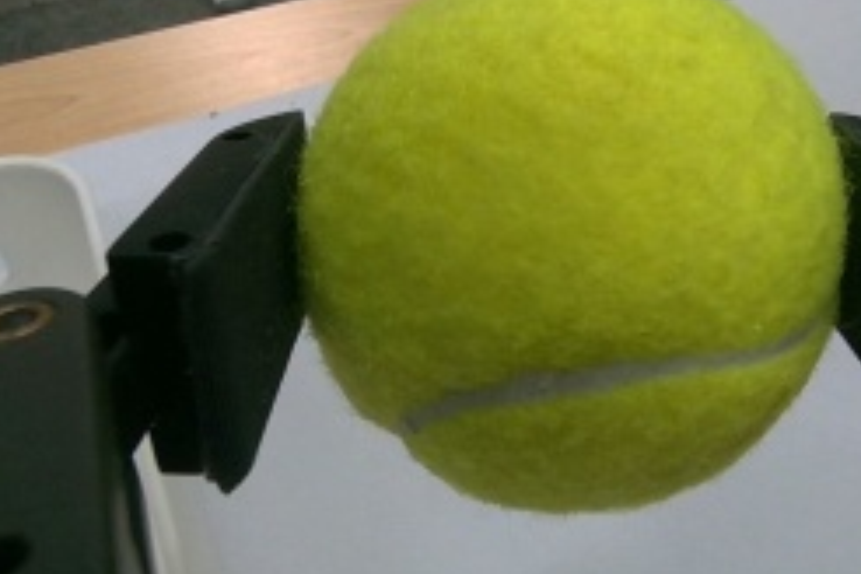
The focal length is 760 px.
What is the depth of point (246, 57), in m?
0.41
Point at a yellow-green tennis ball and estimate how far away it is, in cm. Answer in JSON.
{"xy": [572, 190], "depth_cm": 7.6}
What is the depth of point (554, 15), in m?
0.08
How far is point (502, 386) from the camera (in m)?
0.08
